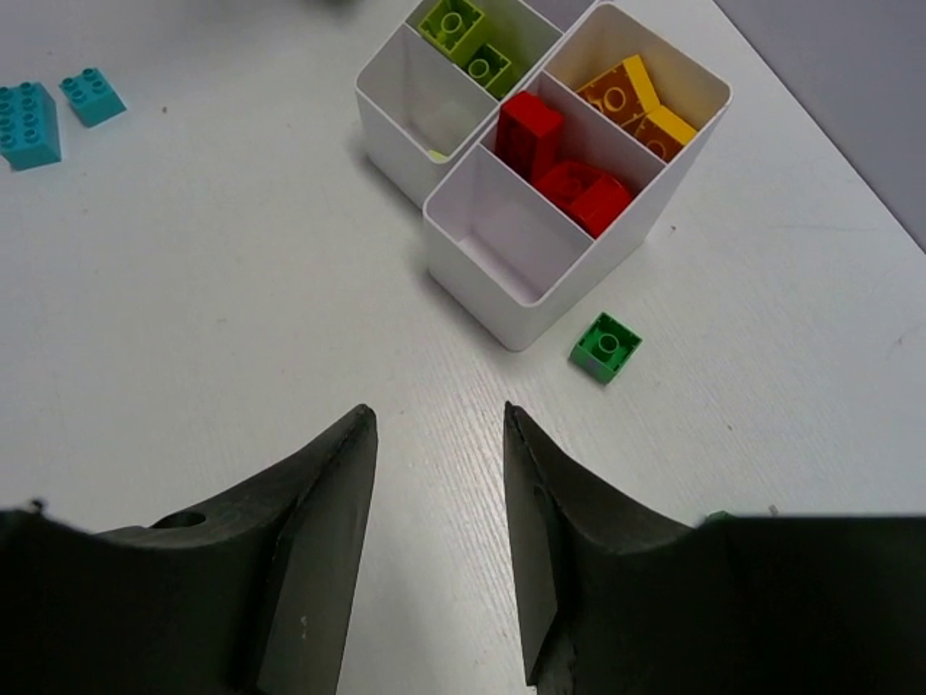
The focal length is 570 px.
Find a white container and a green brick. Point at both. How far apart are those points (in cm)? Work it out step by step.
White container: pixel (515, 261), depth ≈ 38.8 cm
Green brick: pixel (609, 343), depth ≈ 37.0 cm
Gap in the image plane ≈ 8.2 cm
Depth gap = 38.8 - 37.0 = 1.8 cm
Distance = √(gap in the image plane² + depth gap²) = √(8.2² + 1.8²) = 8.4 cm
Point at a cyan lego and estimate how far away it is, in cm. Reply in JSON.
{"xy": [31, 144], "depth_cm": 41.2}
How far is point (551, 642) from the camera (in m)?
0.07
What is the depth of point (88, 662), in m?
0.04
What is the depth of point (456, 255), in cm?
34.1
